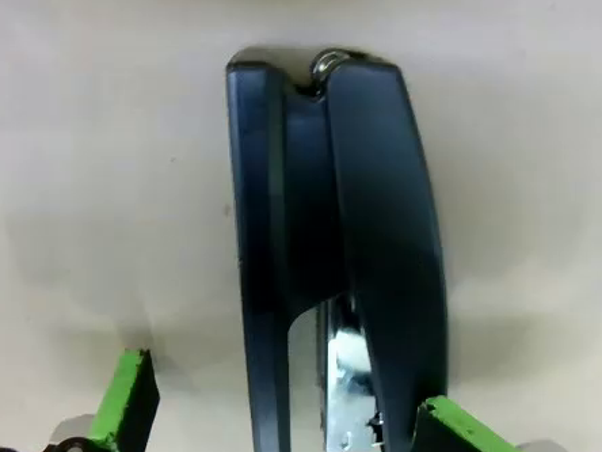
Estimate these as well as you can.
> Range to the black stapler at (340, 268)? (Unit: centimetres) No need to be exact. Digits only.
10
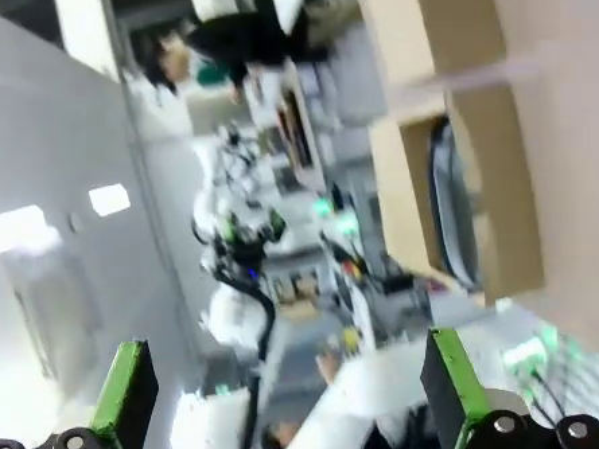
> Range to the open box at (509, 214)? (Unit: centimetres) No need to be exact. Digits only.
53
